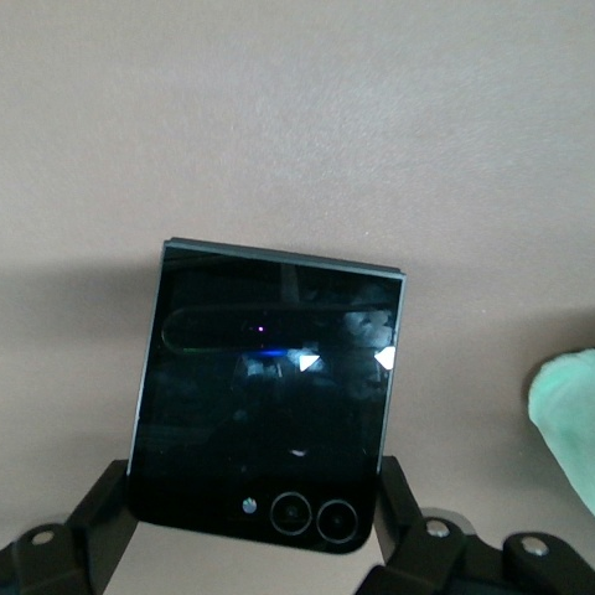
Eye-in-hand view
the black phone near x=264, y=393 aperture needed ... 0.070 m
